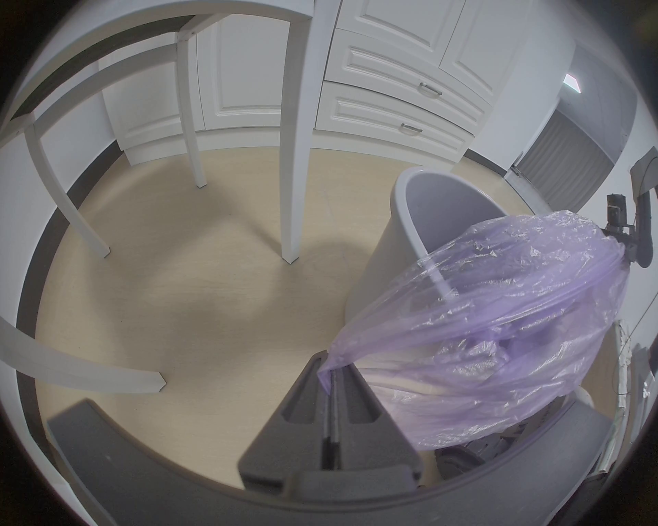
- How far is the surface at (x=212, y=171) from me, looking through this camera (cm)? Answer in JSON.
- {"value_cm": 46.4}
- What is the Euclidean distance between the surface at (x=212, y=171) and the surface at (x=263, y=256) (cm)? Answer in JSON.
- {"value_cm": 38.8}
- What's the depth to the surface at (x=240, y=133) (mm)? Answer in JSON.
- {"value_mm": 517}
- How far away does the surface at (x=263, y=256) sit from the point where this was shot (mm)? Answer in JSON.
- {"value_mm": 341}
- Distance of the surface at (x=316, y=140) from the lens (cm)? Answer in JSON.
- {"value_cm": 61.6}
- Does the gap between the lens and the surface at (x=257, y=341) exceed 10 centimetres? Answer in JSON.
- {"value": true}
